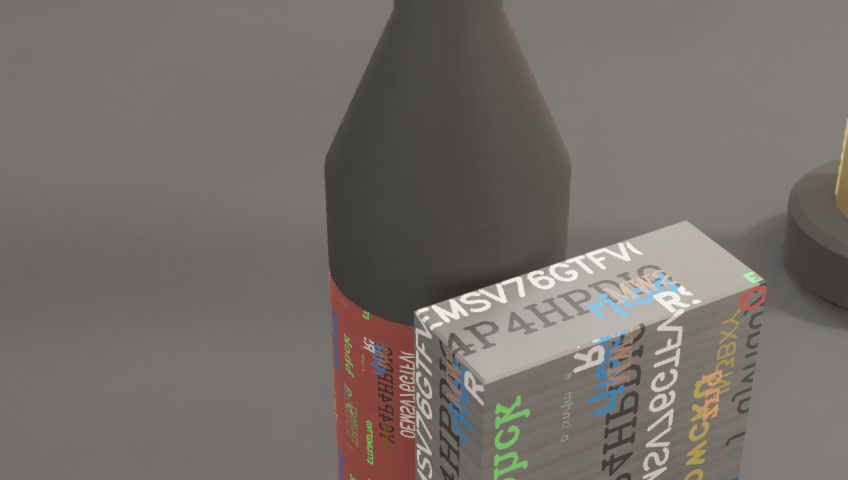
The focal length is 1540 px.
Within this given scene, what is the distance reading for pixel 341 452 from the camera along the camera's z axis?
52.1 centimetres

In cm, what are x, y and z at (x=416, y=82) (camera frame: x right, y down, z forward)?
(-0.2, -4.5, 43.6)

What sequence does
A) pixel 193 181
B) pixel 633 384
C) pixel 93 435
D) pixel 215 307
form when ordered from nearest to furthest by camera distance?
1. pixel 633 384
2. pixel 93 435
3. pixel 215 307
4. pixel 193 181

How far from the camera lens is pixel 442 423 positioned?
0.44 m

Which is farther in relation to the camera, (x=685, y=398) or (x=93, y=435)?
(x=93, y=435)

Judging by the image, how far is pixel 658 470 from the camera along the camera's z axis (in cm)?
46.8

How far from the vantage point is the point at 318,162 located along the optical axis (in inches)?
33.08

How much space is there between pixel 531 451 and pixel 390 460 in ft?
0.25

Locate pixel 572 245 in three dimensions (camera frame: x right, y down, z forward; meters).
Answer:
(0.075, 0.003, 0.771)

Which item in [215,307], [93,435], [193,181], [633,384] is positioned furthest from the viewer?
[193,181]

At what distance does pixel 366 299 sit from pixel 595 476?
0.284 ft

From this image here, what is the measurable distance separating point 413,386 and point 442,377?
4.3 cm

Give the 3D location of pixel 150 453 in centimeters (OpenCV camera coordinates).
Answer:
(-11.4, 8.9, 64.1)

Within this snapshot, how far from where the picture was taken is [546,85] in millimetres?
915

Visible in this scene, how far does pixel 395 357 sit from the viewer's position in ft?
1.55

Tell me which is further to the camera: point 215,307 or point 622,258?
point 215,307

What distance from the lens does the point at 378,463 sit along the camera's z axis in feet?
1.64

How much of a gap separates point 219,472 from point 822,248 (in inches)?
11.68

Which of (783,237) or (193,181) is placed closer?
(783,237)

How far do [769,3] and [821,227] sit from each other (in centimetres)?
33.0

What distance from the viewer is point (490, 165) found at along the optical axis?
440 mm

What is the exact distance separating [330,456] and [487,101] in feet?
0.81

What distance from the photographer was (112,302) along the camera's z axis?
73.1 centimetres
